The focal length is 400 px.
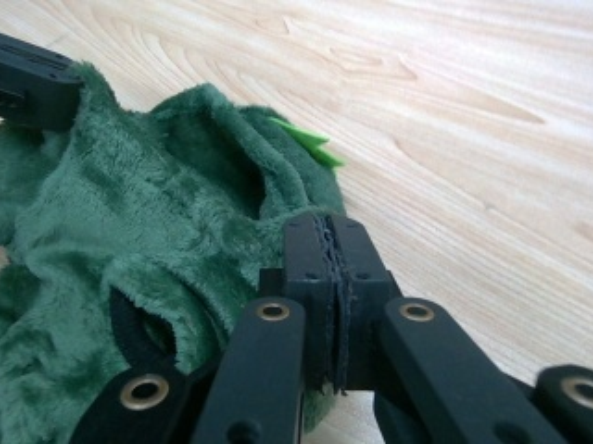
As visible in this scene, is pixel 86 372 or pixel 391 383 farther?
pixel 86 372

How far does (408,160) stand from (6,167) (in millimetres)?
185

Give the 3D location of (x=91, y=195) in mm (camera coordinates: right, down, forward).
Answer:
(-73, -10, 141)

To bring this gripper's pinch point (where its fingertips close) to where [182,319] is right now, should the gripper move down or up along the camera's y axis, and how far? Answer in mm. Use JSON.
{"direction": "down", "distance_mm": 17}

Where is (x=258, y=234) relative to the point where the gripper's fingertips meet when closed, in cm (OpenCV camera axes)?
(-1.6, -0.3, 0.0)

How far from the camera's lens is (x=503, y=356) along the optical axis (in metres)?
0.150

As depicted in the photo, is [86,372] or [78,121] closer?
[86,372]

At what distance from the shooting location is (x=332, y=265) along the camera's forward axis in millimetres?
87

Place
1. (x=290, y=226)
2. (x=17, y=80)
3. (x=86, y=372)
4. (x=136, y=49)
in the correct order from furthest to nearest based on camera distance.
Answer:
1. (x=136, y=49)
2. (x=17, y=80)
3. (x=86, y=372)
4. (x=290, y=226)

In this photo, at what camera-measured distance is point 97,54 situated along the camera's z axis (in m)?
0.299

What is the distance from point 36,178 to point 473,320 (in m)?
0.190

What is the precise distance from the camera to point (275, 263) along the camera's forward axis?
11.1cm

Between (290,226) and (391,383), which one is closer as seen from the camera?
(391,383)

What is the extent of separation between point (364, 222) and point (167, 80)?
0.172 meters

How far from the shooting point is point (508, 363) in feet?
0.486

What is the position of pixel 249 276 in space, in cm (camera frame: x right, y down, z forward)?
(-1.3, 1.5, 11.1)

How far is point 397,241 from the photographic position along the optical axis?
0.593 ft

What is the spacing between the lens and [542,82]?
0.222m

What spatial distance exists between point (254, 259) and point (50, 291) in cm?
8.3

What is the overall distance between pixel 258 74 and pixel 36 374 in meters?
0.204

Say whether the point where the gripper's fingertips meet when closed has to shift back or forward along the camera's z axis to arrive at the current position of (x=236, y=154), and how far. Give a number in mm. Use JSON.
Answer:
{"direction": "forward", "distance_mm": 48}

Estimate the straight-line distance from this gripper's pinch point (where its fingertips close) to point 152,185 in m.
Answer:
0.060

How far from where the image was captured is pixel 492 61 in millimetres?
237

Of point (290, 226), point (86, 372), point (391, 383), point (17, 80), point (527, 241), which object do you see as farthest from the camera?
point (527, 241)

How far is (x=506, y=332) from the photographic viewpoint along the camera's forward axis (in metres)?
0.154

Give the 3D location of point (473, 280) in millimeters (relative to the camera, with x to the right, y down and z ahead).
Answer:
(72, 24, 167)

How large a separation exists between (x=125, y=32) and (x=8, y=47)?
0.595ft
